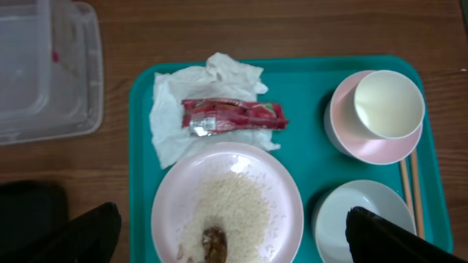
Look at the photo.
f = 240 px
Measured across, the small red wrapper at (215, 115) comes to 0.039 m.
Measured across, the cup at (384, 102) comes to 0.082 m.
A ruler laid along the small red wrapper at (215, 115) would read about 0.128 m.
